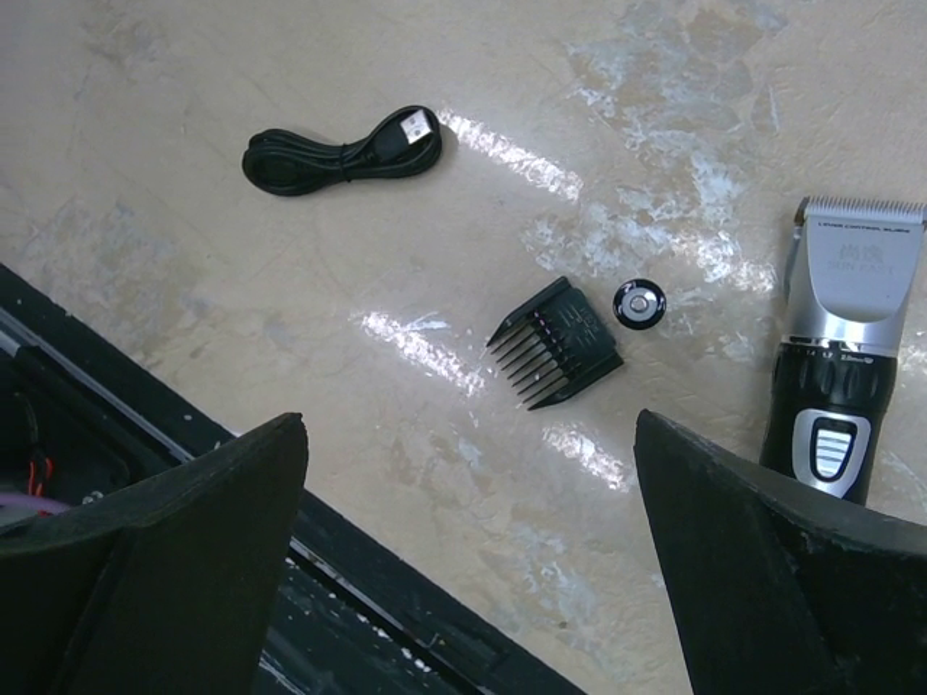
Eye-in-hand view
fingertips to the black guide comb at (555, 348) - 0.13m
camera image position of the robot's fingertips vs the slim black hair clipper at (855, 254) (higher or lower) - Lower
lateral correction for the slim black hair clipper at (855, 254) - Right by 0.14m
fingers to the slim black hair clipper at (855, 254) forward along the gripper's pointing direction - 0.08m
